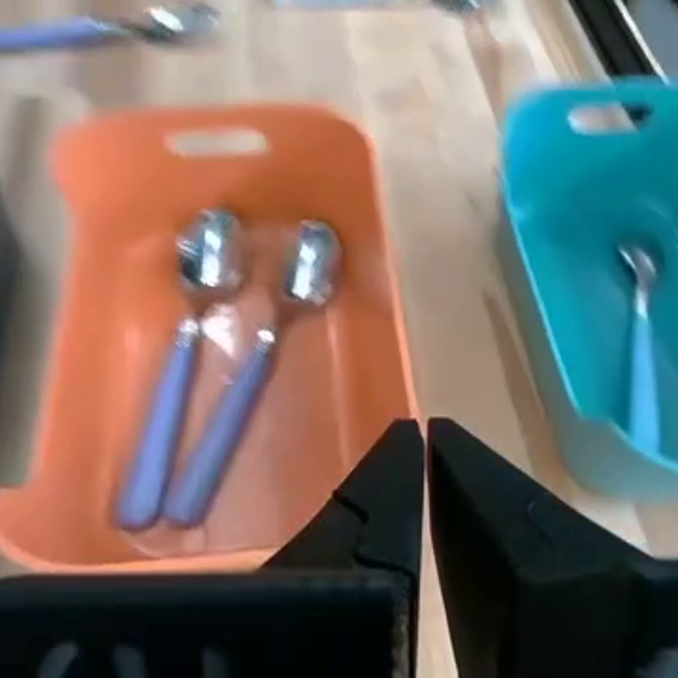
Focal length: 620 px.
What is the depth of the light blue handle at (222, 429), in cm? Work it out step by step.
Real size: about 10.1 cm
Opposite edges: (178, 526), (268, 331)
Size in the image = sqrt((268 - 178)^2 + (526 - 331)^2) = 215 px
Distance = focal length * real size / size in the image = 620 * 10.1 / 215 = 29.1 cm
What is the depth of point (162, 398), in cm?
28.4
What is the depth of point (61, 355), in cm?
25.1
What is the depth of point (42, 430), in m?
0.232
